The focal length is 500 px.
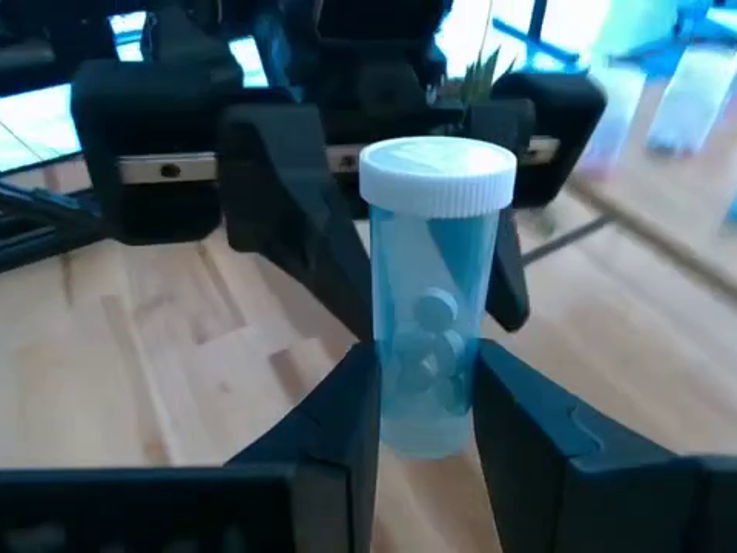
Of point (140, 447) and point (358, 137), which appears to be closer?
point (358, 137)

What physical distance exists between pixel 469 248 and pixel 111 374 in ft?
1.242

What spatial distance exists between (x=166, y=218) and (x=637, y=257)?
44.0cm

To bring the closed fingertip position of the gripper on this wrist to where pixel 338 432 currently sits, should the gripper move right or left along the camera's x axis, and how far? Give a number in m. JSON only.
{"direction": "left", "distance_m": 0.017}

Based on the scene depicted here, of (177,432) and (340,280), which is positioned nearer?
(340,280)

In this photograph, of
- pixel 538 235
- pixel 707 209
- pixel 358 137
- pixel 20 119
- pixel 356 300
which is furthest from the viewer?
pixel 20 119

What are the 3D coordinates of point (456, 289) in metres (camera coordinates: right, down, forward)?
(0.017, 0.002, 0.093)

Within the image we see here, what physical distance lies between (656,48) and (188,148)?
3.530 metres

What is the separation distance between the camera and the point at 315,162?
157 millimetres

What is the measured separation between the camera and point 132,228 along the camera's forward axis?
17.3cm

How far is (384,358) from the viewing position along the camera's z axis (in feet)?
0.333

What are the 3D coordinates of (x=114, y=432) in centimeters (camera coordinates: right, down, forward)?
(-18.0, 11.0, 35.4)

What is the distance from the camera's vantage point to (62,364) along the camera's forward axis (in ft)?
1.302

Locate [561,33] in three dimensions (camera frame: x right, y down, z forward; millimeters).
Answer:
(1209, -1528, 3076)

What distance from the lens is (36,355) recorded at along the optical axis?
403 millimetres

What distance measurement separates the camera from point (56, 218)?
18.21 inches

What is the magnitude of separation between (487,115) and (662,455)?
15.9cm

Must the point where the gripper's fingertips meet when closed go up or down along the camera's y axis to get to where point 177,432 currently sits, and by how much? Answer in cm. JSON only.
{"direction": "down", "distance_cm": 9.1}

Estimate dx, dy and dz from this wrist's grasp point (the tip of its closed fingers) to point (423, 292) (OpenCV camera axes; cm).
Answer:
(-0.3, -1.6, -1.6)

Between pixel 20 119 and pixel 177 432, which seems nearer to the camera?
pixel 177 432

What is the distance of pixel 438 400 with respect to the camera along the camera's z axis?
10.0cm

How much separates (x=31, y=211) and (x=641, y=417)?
0.532m

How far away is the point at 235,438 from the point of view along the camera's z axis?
0.349 m

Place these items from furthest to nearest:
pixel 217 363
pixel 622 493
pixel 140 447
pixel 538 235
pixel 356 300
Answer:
pixel 538 235 > pixel 217 363 > pixel 140 447 > pixel 356 300 > pixel 622 493

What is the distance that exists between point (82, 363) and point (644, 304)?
0.471 m

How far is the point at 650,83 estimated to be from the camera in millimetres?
406

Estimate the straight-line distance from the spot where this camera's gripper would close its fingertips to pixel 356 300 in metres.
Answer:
0.046
